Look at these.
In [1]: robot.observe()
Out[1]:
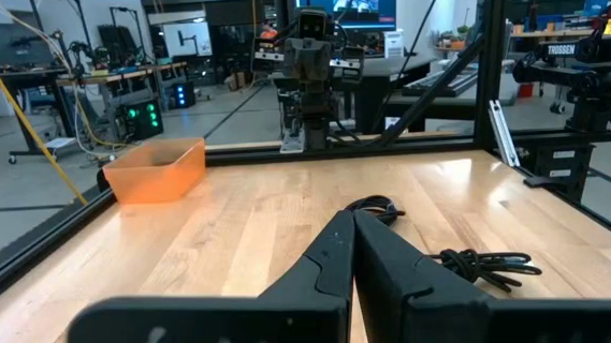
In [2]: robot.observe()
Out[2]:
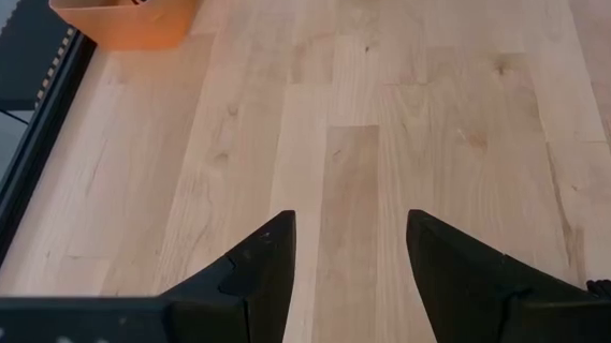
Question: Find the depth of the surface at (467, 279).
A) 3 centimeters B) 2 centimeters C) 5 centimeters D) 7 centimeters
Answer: D

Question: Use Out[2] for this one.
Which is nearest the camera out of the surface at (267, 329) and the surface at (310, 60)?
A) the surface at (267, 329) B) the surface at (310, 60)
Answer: A

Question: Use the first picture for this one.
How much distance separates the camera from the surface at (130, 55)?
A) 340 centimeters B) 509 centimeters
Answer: B

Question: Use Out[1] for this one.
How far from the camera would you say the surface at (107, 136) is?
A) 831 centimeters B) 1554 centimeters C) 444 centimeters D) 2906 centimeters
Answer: C

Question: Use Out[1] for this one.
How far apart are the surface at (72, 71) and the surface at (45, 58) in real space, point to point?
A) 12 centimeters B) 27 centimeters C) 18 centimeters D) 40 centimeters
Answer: B

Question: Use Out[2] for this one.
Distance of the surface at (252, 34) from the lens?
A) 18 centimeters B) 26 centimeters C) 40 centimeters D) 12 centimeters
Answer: C

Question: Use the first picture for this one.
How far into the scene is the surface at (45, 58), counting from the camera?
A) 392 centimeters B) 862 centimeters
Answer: A

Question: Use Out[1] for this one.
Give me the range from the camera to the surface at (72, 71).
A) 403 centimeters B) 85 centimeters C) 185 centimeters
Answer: A

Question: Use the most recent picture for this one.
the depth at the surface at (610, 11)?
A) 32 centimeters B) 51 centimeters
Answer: A

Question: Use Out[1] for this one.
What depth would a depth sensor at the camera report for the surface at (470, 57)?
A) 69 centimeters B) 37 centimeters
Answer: A

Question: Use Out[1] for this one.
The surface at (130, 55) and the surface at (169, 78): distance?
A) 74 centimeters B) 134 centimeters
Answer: A

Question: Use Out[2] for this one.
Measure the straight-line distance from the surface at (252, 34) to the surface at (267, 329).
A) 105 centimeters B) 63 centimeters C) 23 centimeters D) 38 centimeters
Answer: D

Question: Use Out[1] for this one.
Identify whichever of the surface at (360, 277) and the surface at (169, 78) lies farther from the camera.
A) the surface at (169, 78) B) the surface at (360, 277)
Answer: A

